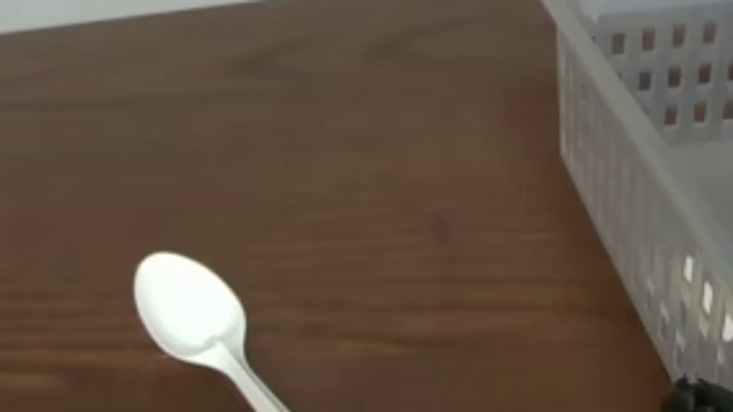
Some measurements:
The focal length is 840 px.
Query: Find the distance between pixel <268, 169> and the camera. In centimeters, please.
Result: 42.4 cm
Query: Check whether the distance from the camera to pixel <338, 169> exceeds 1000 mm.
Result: no
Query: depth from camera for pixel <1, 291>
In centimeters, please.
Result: 35.9 cm
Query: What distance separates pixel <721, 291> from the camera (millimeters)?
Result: 232 mm
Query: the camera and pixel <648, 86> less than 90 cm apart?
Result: yes
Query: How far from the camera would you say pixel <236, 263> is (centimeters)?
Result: 36.8 cm
